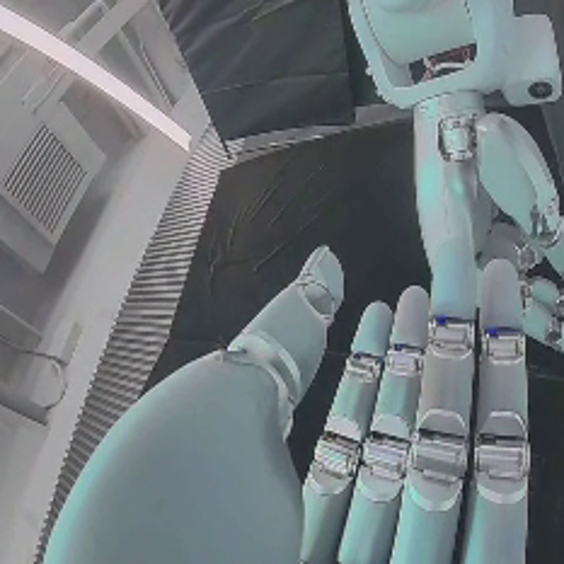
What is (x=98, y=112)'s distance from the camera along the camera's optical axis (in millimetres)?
2122

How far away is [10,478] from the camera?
1421 mm

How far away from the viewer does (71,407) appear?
1.471m

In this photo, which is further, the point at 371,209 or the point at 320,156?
the point at 320,156

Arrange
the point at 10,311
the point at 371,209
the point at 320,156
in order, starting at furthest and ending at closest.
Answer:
the point at 10,311, the point at 320,156, the point at 371,209

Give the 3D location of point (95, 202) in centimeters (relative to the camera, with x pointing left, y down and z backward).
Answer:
(131.9, -51.6, -217.4)

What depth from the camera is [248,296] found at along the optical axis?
113.7 centimetres

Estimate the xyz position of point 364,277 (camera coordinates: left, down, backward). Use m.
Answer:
(-0.237, -0.016, -0.949)

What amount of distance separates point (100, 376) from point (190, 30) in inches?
51.66

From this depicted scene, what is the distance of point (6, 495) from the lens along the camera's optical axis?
4.512 ft

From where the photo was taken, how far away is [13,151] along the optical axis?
1647 mm

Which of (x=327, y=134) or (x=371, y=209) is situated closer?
(x=371, y=209)

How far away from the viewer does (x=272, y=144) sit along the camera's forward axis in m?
1.470

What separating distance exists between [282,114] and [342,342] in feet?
2.736

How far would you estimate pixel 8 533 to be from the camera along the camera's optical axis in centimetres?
123.3

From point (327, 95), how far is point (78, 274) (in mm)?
1767

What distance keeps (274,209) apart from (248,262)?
19.8 cm

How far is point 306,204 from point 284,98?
385mm

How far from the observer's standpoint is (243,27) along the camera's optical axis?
1.156 m

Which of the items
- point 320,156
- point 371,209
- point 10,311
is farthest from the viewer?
point 10,311

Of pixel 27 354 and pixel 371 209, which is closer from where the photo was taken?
pixel 371 209

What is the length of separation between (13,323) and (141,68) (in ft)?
5.742

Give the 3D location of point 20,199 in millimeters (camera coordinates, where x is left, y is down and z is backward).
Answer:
(1628, -514, -1727)
